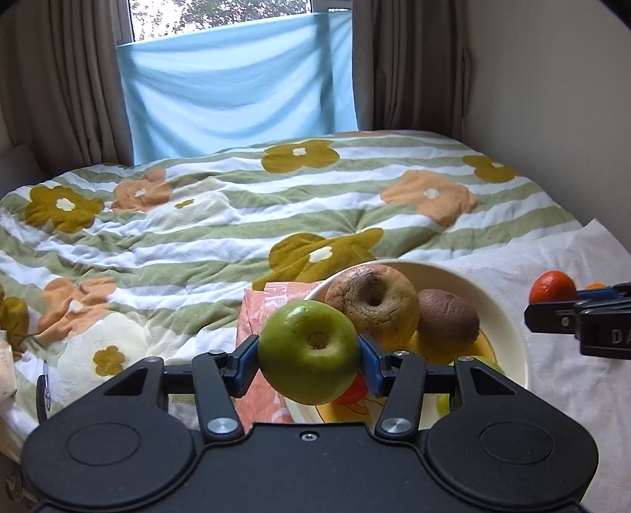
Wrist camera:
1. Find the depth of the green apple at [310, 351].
The depth is 125 mm.
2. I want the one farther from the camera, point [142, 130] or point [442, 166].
Point [142, 130] is more distant.
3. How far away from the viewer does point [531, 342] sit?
Point [531, 342] sits about 223 mm away.
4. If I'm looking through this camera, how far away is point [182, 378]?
Roughly 93 mm.
